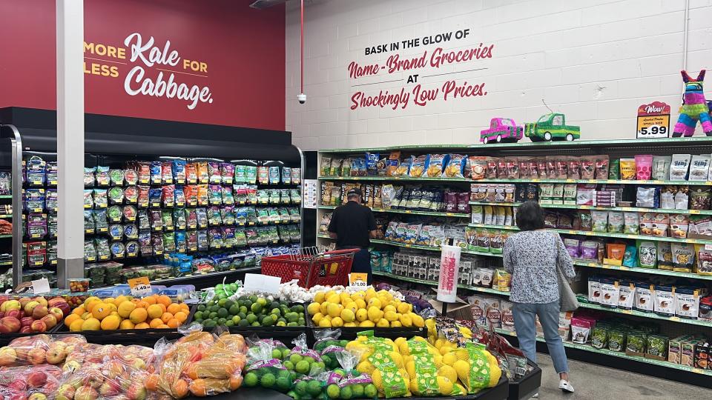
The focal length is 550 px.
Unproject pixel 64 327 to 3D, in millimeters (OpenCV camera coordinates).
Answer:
(-1685, 736, 3168)

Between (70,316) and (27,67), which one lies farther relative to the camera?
(27,67)

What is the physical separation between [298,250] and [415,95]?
264 cm

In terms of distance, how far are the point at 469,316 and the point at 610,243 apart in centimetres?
156

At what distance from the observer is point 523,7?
6.28m

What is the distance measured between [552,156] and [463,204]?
1138mm

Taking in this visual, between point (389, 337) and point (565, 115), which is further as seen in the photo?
point (565, 115)

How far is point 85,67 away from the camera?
6.37 m

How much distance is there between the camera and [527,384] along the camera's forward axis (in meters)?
2.87

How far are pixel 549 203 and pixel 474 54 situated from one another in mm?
2243

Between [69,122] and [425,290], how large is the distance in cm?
435

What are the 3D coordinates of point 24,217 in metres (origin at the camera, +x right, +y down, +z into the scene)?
(-3.19, 0.17, 5.25)

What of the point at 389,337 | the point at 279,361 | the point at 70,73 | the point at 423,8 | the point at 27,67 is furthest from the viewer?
the point at 423,8

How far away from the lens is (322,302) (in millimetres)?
3508

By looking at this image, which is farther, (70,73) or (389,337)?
(70,73)

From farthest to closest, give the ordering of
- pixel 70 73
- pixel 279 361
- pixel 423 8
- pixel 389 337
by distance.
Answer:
1. pixel 423 8
2. pixel 70 73
3. pixel 389 337
4. pixel 279 361

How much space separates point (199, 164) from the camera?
6.75m

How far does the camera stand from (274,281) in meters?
3.67

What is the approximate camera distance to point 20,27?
586 centimetres

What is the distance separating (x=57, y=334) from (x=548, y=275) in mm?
3459

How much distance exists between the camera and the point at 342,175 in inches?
293

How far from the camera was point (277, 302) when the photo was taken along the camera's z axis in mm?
3520

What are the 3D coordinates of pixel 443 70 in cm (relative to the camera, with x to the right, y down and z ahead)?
(113, -166, 704)
